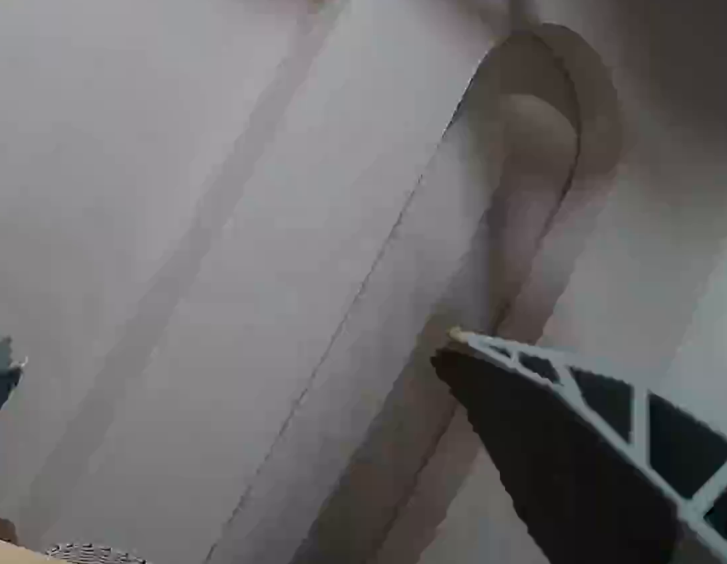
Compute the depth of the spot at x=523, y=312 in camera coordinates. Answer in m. Depth: 2.52m.
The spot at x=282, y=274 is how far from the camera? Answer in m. That's 1.78m.
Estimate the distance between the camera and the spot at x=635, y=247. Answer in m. About 2.61m.
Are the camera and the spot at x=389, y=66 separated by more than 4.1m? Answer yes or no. no
